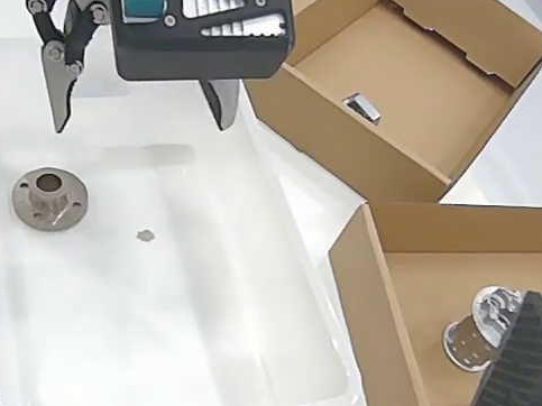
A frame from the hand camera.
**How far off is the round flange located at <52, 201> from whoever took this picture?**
The depth is 15.4 in.

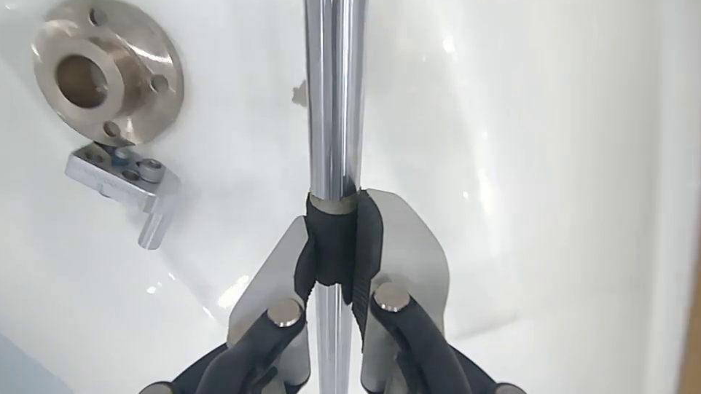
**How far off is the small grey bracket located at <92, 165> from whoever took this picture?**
The depth is 5.9 in.

